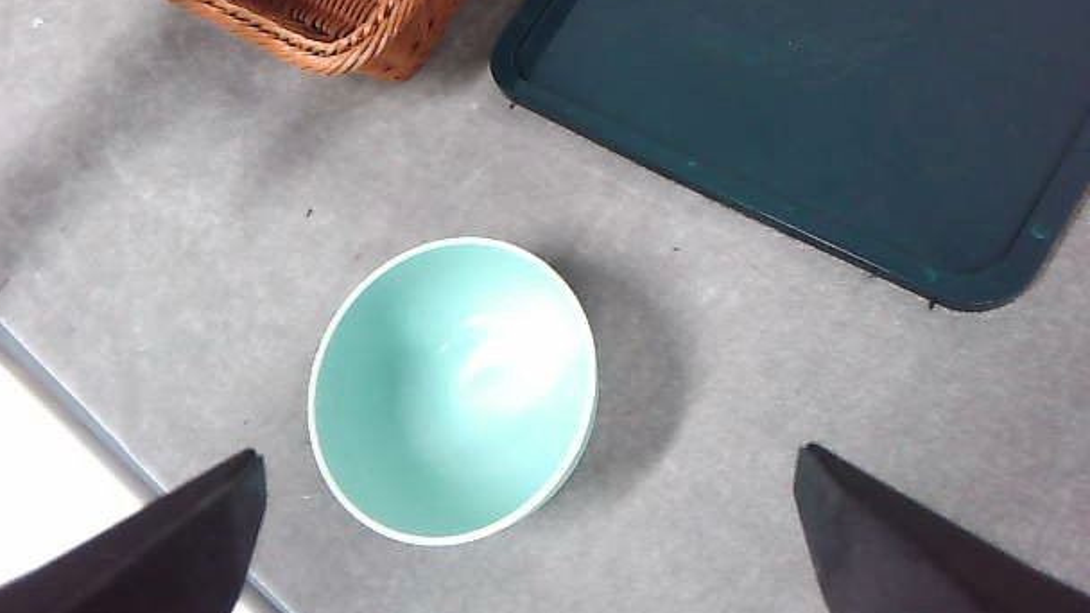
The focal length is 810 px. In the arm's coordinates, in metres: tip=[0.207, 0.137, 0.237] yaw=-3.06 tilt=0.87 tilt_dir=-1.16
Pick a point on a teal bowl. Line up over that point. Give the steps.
Teal bowl: at (454, 379)
Where the gripper would land: (728, 583)
Error right in the picture ≈ -0.113 m
Error up in the picture ≈ 0.089 m
Picture right, in the arm's axes = (cos(yaw), sin(yaw)) = (cos(-3.06), sin(-3.06)) = (-0.997, -0.082)
Picture up, in the arm's axes = (-sin(yaw), cos(yaw)) = (0.082, -0.997)
Move = error right × picture right + error up × picture up = -0.113 × (-0.997, -0.082) + 0.089 × (0.082, -0.997) = (0.120, -0.079) m
New position = tip + move = (0.207, 0.137) + (0.120, -0.079) = (0.327, 0.058) m
Length of the move = √(0.120² + (-0.079)²) = 0.144 m
Lined up before moving (within 0.02 m)? 0.144 ≥ 0.02, so no
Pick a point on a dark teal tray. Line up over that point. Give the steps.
Dark teal tray: at (857, 67)
Where the gripper would land: (728, 583)
Error right in the picture ≈ 0.077 m
Error up in the picture ≈ 0.211 m
Picture right, in the arm's axes = (cos(yaw), sin(yaw)) = (cos(-3.06), sin(-3.06)) = (-0.997, -0.082)
Picture up, in the arm's axes = (-sin(yaw), cos(yaw)) = (0.082, -0.997)
Move = error right × picture right + error up × picture up = 0.077 × (-0.997, -0.082) + 0.211 × (0.082, -0.997) = (-0.059, -0.217) m
New position = tip + move = (0.207, 0.137) + (-0.059, -0.217) = (0.148, -0.080) m
Length of the move = √((-0.059)² + (-0.217)²) = 0.225 m
Lined up before moving (within 0.02 m)? 0.225 ≥ 0.02, so no
